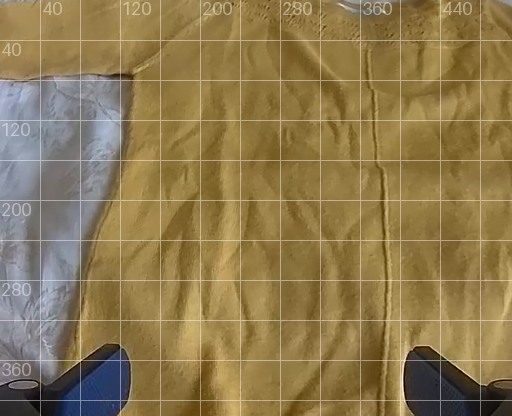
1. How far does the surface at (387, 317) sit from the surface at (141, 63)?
roughly 12.2 inches
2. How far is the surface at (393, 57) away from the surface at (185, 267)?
roughly 10.7 inches
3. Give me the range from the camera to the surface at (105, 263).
roughly 14.3 inches
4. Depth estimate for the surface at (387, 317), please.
roughly 13.4 inches
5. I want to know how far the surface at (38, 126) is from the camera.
roughly 17.5 inches
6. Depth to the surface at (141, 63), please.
roughly 19.1 inches
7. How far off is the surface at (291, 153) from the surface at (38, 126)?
roughly 8.5 inches
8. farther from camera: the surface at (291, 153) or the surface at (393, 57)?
the surface at (393, 57)
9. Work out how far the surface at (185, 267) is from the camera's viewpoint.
roughly 14.4 inches
